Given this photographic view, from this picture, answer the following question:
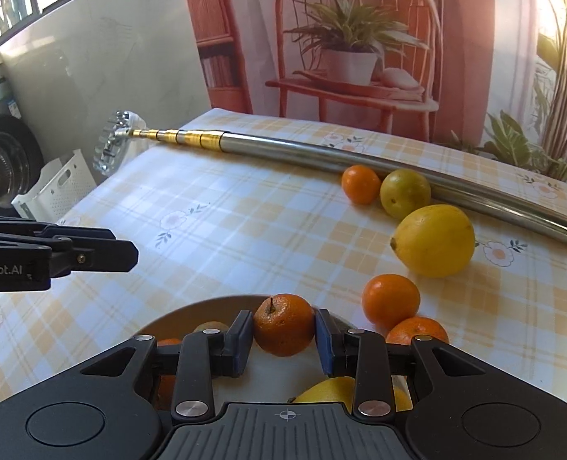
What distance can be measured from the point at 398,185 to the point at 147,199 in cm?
28.8

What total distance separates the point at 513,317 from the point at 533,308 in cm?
2.4

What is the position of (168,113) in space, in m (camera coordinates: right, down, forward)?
(-0.483, -0.498, 1.190)

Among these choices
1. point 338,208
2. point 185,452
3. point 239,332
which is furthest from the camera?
point 338,208

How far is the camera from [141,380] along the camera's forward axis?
0.215 feet

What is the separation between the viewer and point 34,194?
92.3 cm

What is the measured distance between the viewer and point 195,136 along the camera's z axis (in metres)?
0.429

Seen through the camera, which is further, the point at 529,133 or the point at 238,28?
the point at 238,28

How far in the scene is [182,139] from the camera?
446 millimetres

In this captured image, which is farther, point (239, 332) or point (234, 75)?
point (234, 75)

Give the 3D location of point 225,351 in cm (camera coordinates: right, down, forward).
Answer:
(-1.9, 4.0, 9.5)

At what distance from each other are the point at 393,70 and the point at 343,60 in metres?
0.125

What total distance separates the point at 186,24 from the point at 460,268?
1227 millimetres

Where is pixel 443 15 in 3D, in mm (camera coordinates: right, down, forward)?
(317, -434, 449)

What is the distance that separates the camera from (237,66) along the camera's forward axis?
82.7 cm

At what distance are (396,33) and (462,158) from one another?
37.3 cm

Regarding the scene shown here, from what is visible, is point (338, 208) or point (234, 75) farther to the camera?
point (234, 75)

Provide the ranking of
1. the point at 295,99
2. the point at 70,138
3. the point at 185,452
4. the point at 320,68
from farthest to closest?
the point at 70,138 > the point at 295,99 > the point at 320,68 > the point at 185,452

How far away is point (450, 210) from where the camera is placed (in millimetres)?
200

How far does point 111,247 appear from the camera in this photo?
0.158 metres

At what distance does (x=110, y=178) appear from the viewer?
0.428 metres

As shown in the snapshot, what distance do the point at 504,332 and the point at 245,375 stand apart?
0.185 m

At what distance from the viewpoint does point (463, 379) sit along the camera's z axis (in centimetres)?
5.9
